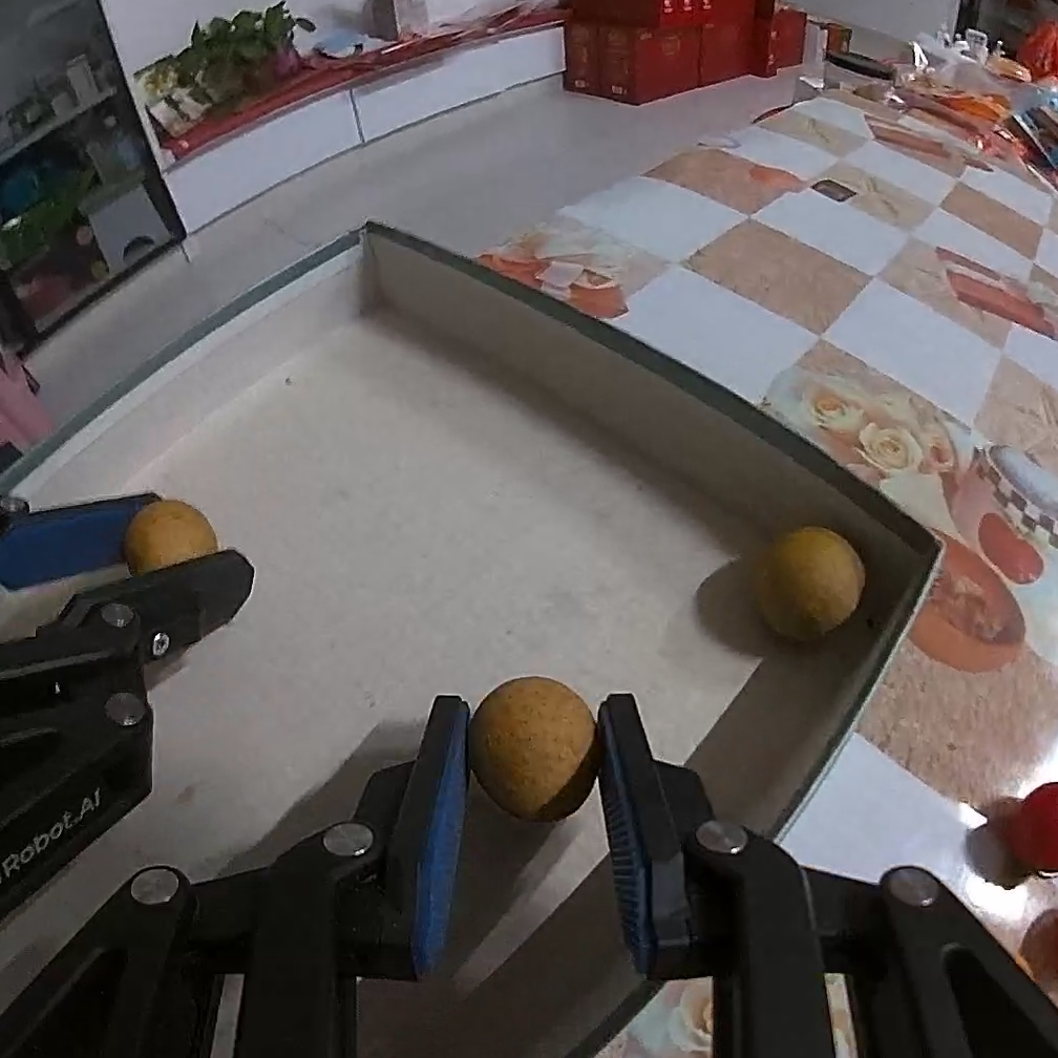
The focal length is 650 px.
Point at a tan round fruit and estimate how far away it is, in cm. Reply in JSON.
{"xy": [531, 731], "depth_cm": 10.5}
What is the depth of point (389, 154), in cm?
152.2
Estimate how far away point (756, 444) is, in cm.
14.4
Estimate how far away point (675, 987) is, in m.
0.11
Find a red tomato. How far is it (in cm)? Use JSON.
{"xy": [1050, 830], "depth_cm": 9.9}
